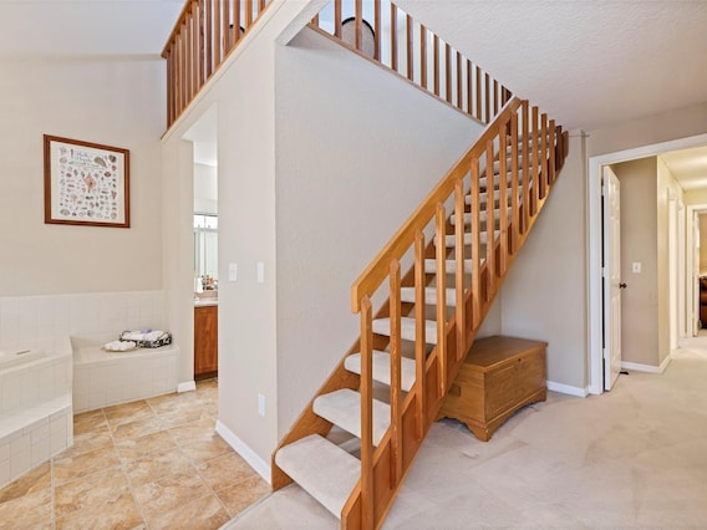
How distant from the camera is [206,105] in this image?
271cm

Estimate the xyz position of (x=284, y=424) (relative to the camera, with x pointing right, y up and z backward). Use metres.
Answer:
(-0.37, -0.85, -1.92)

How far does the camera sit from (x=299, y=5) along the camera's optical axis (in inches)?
67.0

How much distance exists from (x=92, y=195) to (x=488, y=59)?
3412 millimetres

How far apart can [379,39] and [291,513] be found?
2.97m

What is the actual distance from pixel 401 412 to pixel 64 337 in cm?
309

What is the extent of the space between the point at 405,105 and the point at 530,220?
1.24 metres

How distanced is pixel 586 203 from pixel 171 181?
3.75 meters

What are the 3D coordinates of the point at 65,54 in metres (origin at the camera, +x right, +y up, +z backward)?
(-2.55, 1.87, -3.18)

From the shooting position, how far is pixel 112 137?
3.39 meters

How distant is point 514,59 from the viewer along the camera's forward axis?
2.04 metres

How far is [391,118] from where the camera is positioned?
2501 millimetres

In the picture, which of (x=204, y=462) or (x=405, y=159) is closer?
(x=204, y=462)

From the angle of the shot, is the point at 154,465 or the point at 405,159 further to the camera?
the point at 405,159

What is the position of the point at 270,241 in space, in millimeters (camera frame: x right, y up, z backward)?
(-439, 122, -1918)

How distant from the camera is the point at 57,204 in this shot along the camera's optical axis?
10.2 feet

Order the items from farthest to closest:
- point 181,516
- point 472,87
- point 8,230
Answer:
1. point 472,87
2. point 8,230
3. point 181,516

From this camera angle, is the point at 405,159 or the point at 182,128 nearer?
the point at 405,159

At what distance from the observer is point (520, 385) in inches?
105

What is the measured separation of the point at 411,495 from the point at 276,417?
0.77 m

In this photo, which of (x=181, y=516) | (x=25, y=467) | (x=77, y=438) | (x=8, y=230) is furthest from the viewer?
(x=8, y=230)

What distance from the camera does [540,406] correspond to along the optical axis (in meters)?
2.84

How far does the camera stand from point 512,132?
8.00 feet
